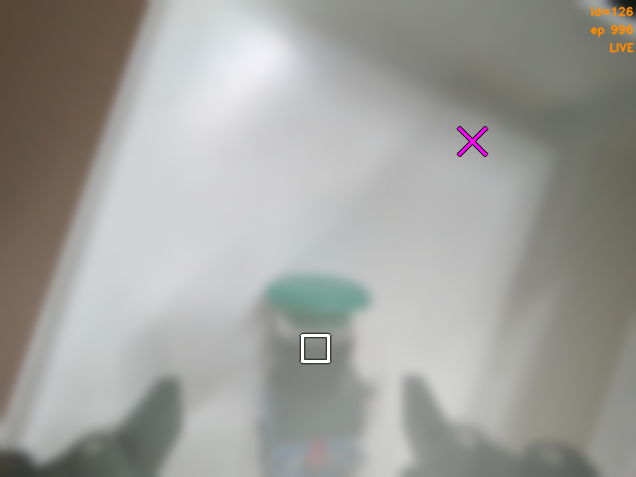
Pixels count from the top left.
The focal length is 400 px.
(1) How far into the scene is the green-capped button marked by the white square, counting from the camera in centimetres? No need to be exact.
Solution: approx. 13 centimetres
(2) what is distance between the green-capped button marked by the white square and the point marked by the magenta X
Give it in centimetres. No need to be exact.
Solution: approx. 12 centimetres
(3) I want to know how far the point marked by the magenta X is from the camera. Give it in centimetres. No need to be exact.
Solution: approx. 18 centimetres
